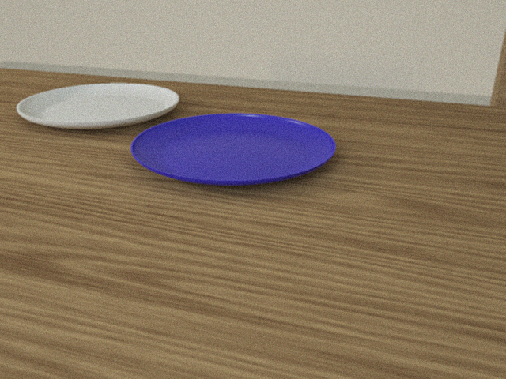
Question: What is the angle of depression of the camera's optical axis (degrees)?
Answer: 25

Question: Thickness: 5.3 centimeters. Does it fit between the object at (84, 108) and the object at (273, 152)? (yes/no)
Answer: no

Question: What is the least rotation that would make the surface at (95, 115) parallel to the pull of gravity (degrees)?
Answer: 90

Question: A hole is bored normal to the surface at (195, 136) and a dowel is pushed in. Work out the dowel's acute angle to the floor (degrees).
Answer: 89

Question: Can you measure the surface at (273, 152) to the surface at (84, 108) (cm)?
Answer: 24.4

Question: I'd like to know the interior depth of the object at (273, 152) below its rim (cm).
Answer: 1.0

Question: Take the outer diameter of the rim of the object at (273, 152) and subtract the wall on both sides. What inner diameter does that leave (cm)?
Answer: 16.6

